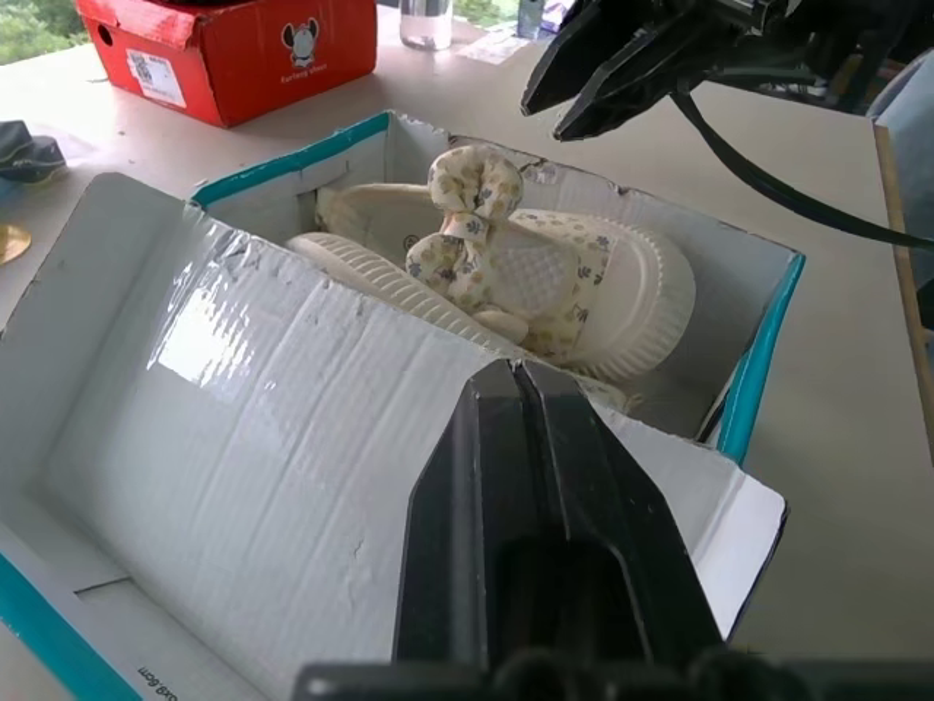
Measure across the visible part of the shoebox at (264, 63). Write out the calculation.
Actual size ≈ 23.2 cm
Edge pixels: (104, 63), (374, 63)
Size in pixels = 374 - 104 = 270 px
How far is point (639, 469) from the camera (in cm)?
6.8
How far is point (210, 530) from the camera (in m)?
0.178
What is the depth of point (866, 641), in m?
0.206
